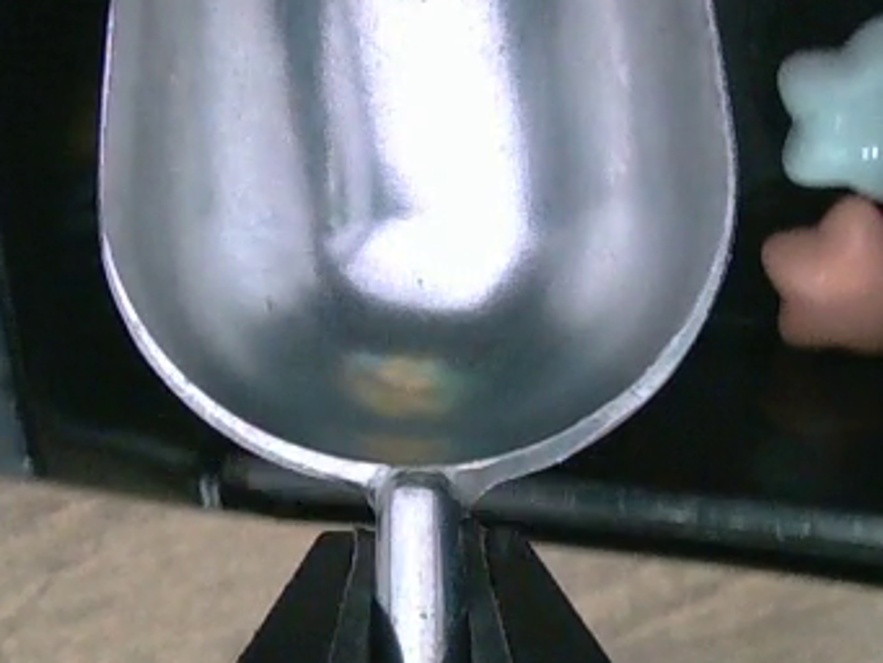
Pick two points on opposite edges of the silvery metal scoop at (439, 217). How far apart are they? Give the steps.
Physical size ≈ 5.9 cm
Endpoints: (102, 226), (731, 211)
Apparent size = √((731 - 102)² + (226 - 211)²) = 629 px
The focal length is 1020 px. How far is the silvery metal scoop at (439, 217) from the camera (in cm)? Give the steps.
Depth = focal length · physical size / apparent size = 1020 · 5.9 / 629 = 9.6 cm
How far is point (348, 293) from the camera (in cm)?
9.7
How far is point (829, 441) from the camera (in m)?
0.134
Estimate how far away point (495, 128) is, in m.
0.099
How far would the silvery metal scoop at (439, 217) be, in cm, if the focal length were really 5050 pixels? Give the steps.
Depth = focal length · physical size / apparent size = 5050 · 5.9 / 629 = 47.4 cm
